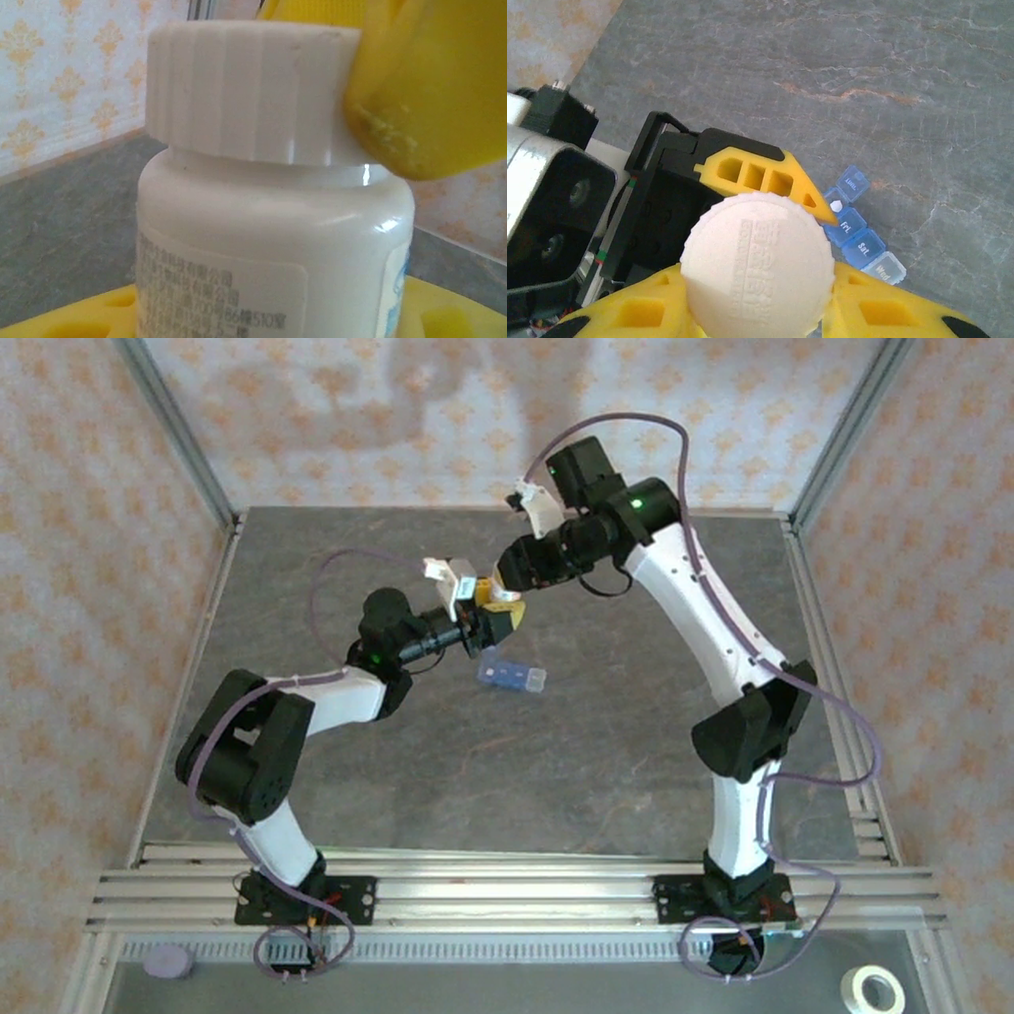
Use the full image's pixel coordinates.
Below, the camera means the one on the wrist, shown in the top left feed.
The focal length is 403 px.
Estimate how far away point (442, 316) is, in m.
0.070
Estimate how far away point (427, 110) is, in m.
0.046
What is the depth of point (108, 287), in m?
0.375
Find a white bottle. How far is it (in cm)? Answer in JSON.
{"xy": [261, 256], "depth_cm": 5.0}
